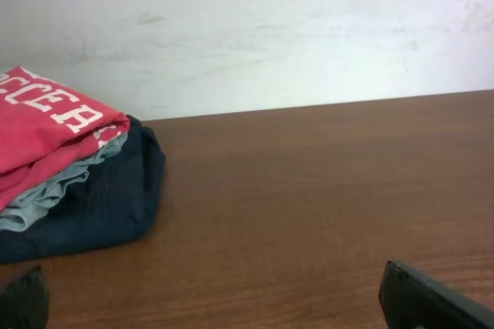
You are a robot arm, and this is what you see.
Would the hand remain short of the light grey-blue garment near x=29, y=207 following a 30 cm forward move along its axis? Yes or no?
No.

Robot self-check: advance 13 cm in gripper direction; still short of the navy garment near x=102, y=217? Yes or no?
Yes.

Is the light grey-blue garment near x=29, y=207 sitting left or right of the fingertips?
left

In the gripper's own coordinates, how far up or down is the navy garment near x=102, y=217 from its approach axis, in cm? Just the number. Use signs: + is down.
12.6

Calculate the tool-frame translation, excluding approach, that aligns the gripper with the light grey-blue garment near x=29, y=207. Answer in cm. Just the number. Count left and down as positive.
[17.4, 10.7]

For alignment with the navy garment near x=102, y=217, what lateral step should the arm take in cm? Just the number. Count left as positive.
11.2

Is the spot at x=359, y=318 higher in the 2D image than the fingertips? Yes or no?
No.

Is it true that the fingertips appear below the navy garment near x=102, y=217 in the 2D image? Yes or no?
Yes.

